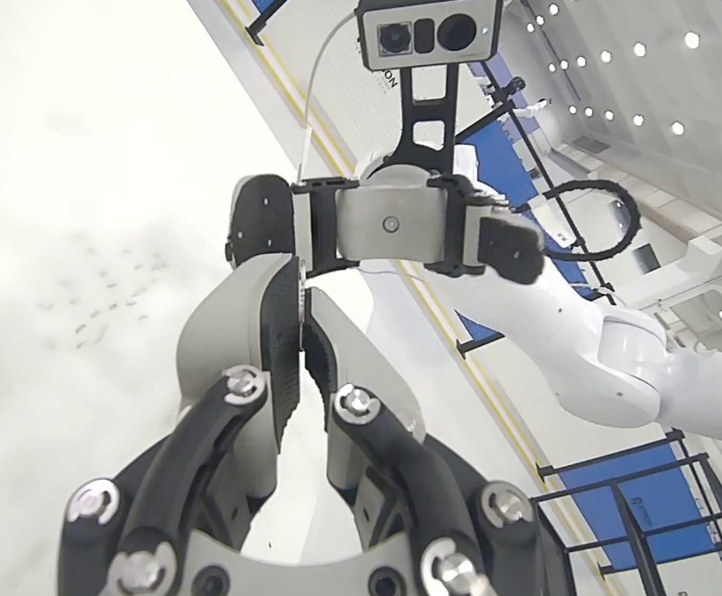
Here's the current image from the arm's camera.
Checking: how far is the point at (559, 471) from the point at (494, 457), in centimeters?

85.7 centimeters.

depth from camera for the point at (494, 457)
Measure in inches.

136.4 inches.

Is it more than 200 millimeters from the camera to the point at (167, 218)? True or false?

True.

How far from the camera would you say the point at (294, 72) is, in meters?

2.823 meters.

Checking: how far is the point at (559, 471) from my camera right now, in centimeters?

389.1 centimeters.

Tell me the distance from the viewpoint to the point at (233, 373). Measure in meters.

0.088 meters.

